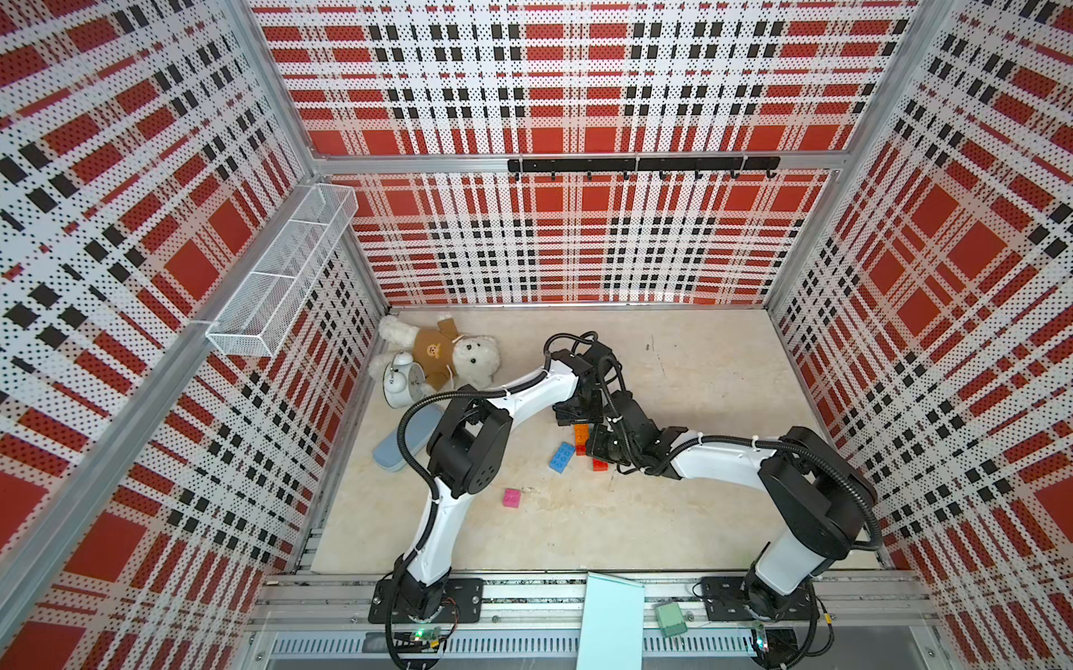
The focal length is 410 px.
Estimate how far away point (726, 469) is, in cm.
56.1
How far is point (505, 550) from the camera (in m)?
0.814
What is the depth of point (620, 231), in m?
1.093
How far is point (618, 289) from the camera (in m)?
1.270
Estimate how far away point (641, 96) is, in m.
0.828
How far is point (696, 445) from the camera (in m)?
0.612
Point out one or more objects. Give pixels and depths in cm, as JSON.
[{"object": "pink small lego brick", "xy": [511, 496], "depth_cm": 86.2}, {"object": "white alarm clock", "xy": [403, 383], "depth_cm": 92.8}, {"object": "white teddy bear brown shirt", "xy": [448, 359], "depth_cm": 102.9}]
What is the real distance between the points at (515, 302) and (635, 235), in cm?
41.6
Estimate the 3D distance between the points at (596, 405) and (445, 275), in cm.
62.5
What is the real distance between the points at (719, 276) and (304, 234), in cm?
106.4
